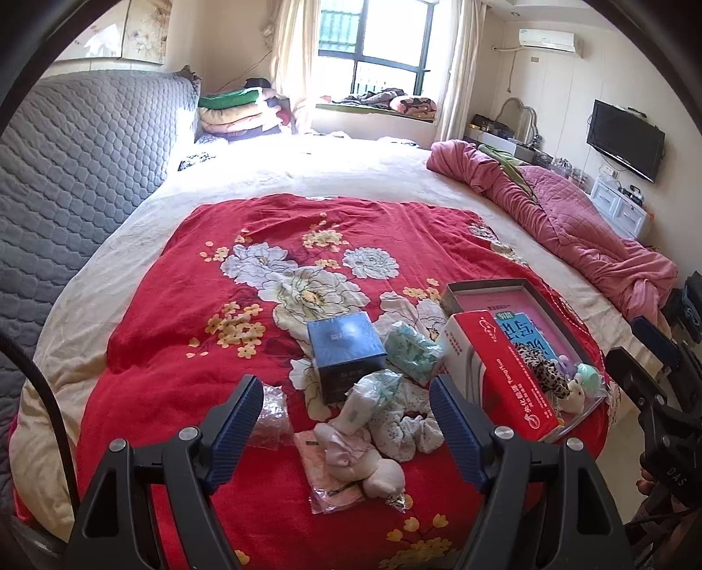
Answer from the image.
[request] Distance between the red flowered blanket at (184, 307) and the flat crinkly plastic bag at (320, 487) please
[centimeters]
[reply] I'd say 32.2 cm.
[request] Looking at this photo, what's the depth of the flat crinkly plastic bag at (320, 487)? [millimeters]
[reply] Approximately 208 mm.
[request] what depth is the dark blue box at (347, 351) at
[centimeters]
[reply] It's roughly 27.9 cm from the lens.
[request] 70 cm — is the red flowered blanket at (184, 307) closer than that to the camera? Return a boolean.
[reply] True
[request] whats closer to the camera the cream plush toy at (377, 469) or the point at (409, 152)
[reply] The cream plush toy at (377, 469) is nearer the lens.
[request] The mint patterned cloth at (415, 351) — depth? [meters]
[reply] The depth is 0.310 m.
